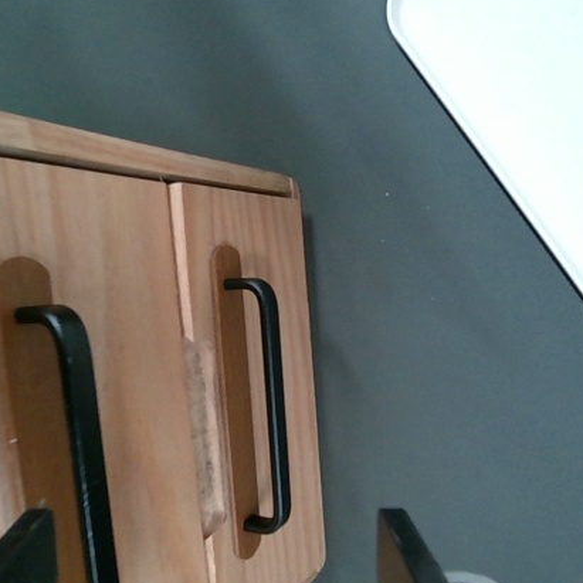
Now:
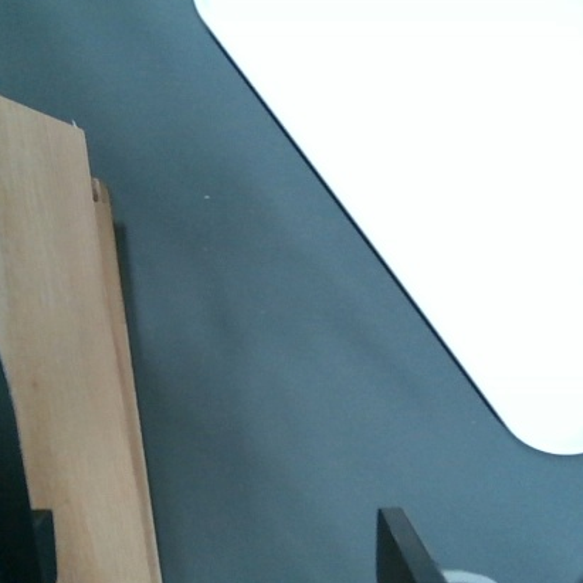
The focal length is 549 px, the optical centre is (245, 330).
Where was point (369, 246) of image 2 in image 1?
[540, 240]
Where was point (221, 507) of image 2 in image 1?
[381, 467]
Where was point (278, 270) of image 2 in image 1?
[448, 260]
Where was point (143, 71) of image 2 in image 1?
[335, 82]
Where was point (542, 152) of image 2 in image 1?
out of view
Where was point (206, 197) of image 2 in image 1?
[385, 194]
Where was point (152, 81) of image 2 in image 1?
[342, 91]
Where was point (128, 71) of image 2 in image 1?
[321, 83]
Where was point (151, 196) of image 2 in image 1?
[335, 192]
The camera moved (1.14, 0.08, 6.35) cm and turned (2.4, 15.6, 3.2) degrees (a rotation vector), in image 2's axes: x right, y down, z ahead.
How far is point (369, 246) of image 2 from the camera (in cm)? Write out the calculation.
Match in image 1: (540, 240)
Lens distortion: small
Without the rotation = (540, 240) rotated by (-2.4, -15.6, -3.2) degrees = (363, 260)
Disparity in y = 260 - 246 = 14 px
Pixels from centre = 260 - 330 = -70 px
Depth = (focal length * move down - pixels from centre * move ahead) / disparity = (549 * 0.08 - (-70) * 6.35) / 14 = (43.92 - (-444.5)) / 14 = 488.42 / 14 = 34.9 cm
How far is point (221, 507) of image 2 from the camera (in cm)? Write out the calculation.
Match in image 1: (381, 467)
Lens distortion: small
Without the rotation = (381, 467) rotated by (-2.4, -15.6, -3.2) degrees = (237, 484)
Disparity in y = 484 - 507 = -23 px
Pixels from centre = 484 - 330 = 154 px
Depth = (focal length * move down - pixels from centre * move ahead) / disparity = (549 * 0.08 - 154 * 6.35) / (-23) = (43.92 - 977.9) / (-23) = -933.98 / (-23) = 40.6 cm
